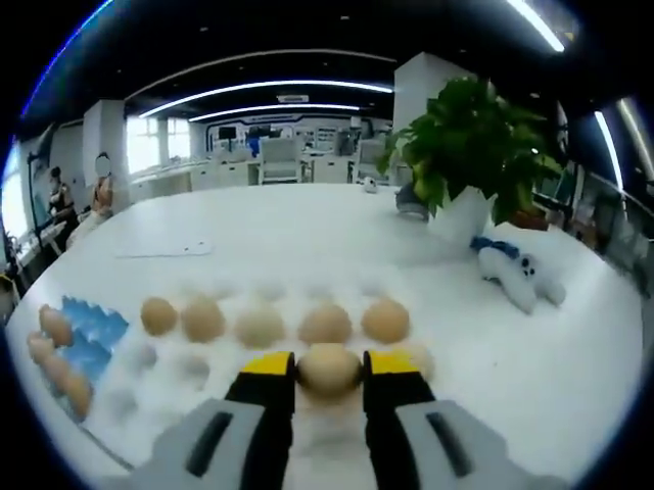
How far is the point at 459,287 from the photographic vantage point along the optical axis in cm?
27.0

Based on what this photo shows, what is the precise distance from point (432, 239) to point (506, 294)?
0.20 meters

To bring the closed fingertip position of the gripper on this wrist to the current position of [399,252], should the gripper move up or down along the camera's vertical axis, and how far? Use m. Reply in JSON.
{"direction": "up", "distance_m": 0.056}

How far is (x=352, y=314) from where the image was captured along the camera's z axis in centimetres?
16.9

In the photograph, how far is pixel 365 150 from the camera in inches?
93.52

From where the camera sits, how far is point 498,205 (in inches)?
11.28

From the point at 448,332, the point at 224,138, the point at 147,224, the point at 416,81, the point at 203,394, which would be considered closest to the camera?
the point at 203,394

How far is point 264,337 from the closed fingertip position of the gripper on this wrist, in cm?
6.5

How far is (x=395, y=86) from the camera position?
2710mm

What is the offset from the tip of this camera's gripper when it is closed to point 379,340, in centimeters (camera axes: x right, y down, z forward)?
(2.7, 1.3, 2.7)

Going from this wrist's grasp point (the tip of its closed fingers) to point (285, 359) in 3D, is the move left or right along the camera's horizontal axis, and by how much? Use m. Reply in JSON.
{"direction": "left", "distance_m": 0.033}

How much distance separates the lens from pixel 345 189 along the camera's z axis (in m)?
0.80

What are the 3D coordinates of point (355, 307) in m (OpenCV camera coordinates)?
(0.021, 0.045, 0.172)

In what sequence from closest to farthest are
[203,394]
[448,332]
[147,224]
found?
[203,394]
[448,332]
[147,224]

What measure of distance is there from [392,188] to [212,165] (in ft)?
7.24

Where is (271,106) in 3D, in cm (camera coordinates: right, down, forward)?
(-174.1, -435.0, 513.1)

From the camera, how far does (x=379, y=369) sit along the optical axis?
84 millimetres

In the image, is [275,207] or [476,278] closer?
[476,278]

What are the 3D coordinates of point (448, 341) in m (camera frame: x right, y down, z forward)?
(0.124, 0.093, 0.187)

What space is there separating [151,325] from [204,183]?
103.57 inches

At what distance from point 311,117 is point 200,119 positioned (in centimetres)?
367.6

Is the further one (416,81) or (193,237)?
(416,81)

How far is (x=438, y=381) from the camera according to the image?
147 mm

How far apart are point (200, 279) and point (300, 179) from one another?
7.418 ft

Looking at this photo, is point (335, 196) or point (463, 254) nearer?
point (463, 254)

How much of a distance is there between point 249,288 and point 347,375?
0.19m

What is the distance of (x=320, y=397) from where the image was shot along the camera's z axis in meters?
0.09
